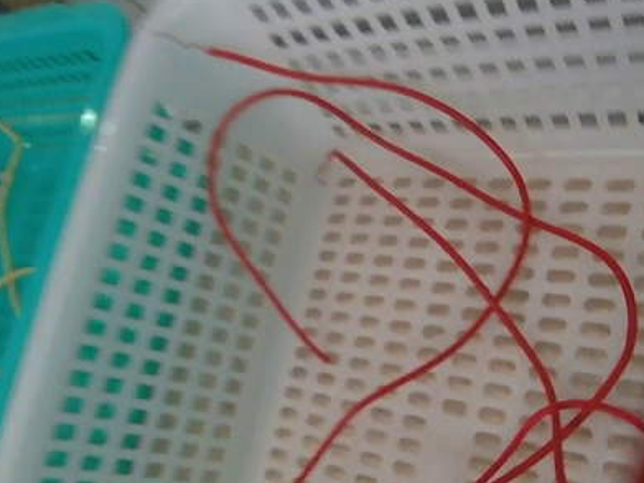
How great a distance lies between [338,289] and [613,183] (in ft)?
0.41

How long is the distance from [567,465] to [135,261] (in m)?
0.18

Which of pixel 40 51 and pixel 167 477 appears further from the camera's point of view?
pixel 40 51

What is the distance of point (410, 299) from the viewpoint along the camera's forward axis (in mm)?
277

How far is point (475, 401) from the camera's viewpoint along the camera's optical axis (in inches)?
9.71

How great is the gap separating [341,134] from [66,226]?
129 millimetres

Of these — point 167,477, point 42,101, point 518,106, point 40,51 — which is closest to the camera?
point 518,106

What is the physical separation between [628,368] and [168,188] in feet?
0.63

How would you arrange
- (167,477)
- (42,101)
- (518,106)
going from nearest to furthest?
(518,106) < (167,477) < (42,101)

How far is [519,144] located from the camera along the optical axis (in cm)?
26.7

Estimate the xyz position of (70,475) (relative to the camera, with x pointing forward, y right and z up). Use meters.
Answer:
(0.248, -0.098, -0.091)

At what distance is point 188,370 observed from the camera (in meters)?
0.28

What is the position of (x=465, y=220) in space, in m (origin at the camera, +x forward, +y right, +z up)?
(0.276, 0.061, 0.009)

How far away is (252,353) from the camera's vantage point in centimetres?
30.2

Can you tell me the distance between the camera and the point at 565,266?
24.5cm

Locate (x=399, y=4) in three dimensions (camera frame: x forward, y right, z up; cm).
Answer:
(23.5, 2.8, 8.4)

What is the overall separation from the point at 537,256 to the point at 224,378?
0.15m

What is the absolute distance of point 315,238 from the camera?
0.32 metres

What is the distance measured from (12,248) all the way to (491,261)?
35.6cm

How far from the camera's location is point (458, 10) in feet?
0.75

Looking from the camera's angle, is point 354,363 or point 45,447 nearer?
point 45,447

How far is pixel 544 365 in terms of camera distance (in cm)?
23.7

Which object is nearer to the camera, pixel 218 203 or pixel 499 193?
pixel 499 193
